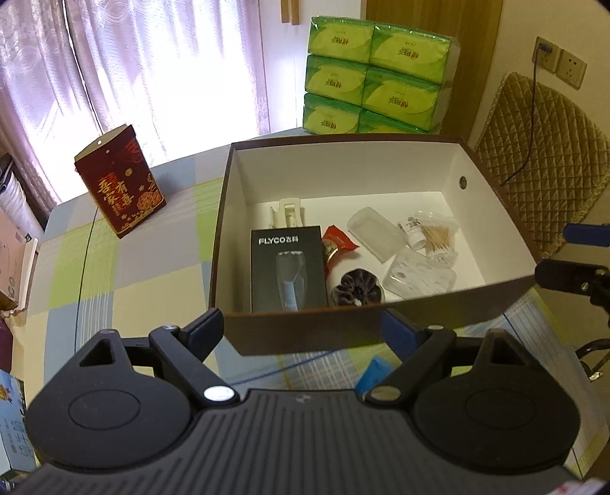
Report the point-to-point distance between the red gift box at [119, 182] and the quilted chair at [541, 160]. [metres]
The 3D distance between the red gift box at [119, 182] and the quilted chair at [541, 160] comes to 0.901 m.

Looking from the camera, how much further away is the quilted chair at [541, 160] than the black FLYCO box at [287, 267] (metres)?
The depth of the quilted chair at [541, 160] exceeds that of the black FLYCO box at [287, 267] by 0.250 m.

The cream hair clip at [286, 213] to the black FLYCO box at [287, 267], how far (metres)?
distance from the cream hair clip at [286, 213] to the black FLYCO box at [287, 267] is roughly 0.136 m

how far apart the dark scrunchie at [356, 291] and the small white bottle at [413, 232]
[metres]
The dark scrunchie at [356, 291] and the small white bottle at [413, 232] sit about 0.128 m from each other.

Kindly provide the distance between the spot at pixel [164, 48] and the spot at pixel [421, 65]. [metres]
Going straight from the spot at pixel [164, 48] to the spot at pixel [421, 65] covers 0.995 m.

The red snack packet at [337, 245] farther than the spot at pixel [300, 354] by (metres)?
From the viewpoint, the red snack packet at [337, 245] is farther than the spot at pixel [300, 354] by approximately 0.050 m.

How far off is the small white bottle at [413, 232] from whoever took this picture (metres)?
The distance between the lens and the small white bottle at [413, 232] is 0.359 m.

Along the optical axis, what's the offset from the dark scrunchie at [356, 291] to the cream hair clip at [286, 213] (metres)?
The depth gap between the dark scrunchie at [356, 291] and the farther cream hair clip at [286, 213] is 0.105 m.

